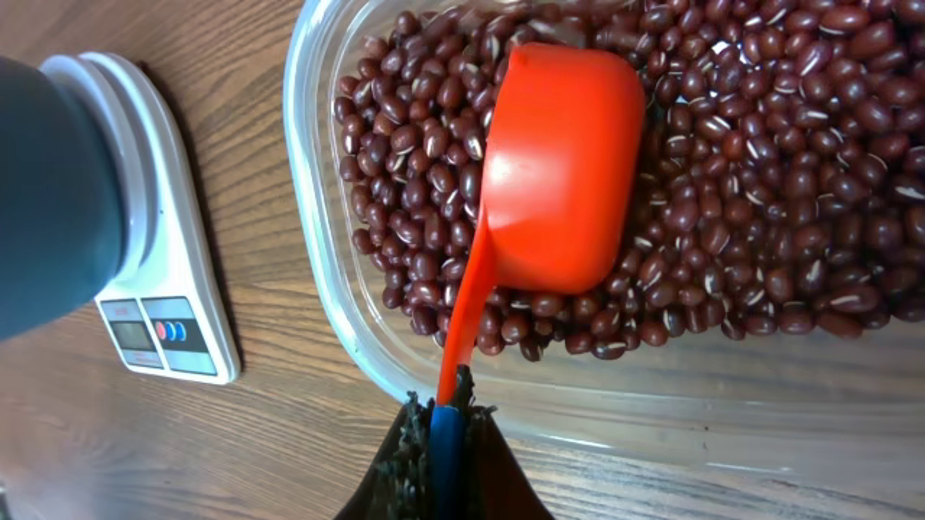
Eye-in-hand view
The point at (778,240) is 32 millimetres above the table.
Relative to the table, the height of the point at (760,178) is 25 millimetres.
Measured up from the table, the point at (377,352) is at 71 millimetres.
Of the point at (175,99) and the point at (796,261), the point at (175,99) is lower.
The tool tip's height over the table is 88 millimetres.
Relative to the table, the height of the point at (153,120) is 21 millimetres.
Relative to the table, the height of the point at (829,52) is 22 millimetres.
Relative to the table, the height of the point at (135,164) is 34 millimetres.
